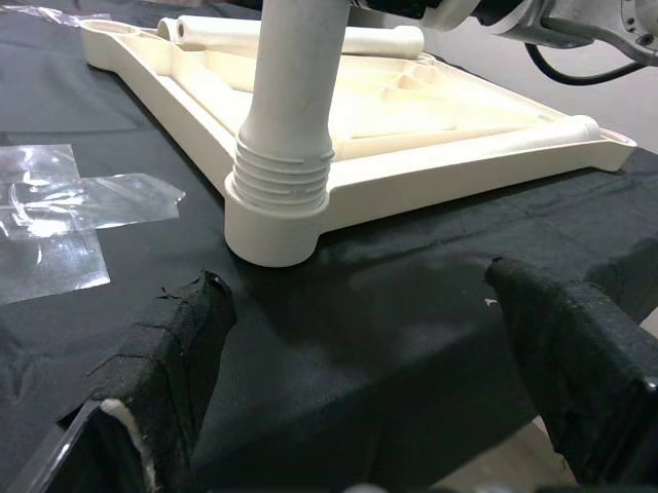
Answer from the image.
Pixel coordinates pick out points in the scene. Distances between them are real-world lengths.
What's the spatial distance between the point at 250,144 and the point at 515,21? 0.131 meters
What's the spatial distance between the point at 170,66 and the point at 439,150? 0.251 meters
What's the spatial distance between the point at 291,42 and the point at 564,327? 0.129 meters
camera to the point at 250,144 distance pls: 0.172 meters
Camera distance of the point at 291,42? 0.150 meters
